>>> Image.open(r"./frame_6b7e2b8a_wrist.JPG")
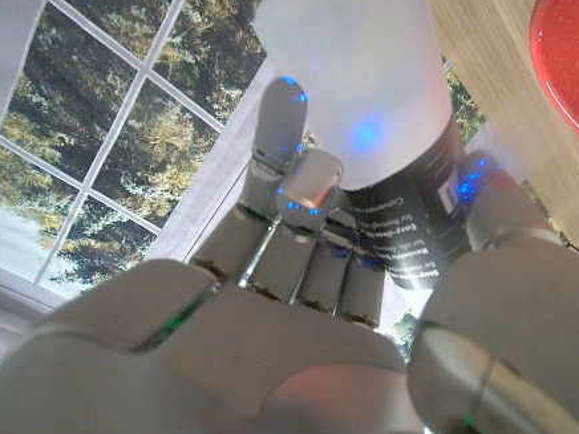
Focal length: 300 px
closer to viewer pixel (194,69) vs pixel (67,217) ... pixel (194,69)
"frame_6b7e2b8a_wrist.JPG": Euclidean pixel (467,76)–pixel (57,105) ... 57.7cm
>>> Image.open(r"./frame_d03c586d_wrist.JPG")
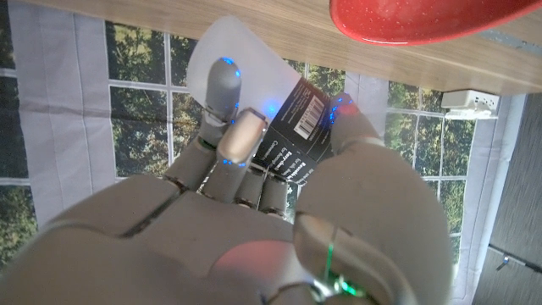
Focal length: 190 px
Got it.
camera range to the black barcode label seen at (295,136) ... 11.4cm
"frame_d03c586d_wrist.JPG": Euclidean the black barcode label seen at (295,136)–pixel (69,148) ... 54.4cm
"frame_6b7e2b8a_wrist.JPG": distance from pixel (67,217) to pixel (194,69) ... 29.9cm
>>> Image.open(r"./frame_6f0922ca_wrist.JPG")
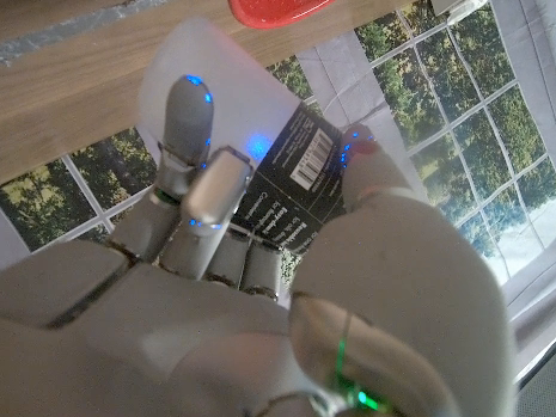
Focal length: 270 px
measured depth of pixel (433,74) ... 65.2cm
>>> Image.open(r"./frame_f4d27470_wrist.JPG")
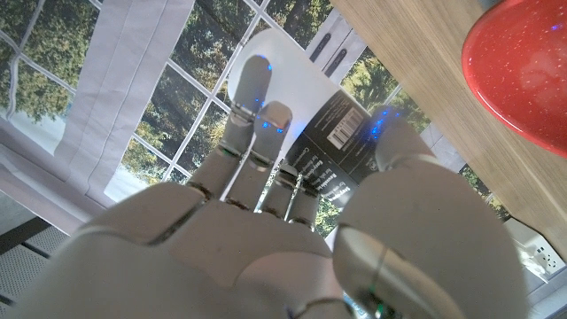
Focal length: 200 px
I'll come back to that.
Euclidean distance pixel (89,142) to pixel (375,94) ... 72.5cm
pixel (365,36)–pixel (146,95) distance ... 50.4cm
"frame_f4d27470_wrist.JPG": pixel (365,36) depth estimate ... 39.9cm
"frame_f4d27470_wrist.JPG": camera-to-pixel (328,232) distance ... 56.0cm
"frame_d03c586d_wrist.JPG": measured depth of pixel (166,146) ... 44.9cm
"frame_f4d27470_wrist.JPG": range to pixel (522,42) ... 16.6cm
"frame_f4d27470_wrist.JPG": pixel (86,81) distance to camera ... 47.0cm
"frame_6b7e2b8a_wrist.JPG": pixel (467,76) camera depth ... 41.4cm
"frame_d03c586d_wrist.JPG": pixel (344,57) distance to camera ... 42.9cm
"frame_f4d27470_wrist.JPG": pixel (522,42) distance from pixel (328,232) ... 48.3cm
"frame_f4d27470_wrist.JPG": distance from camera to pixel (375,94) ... 45.3cm
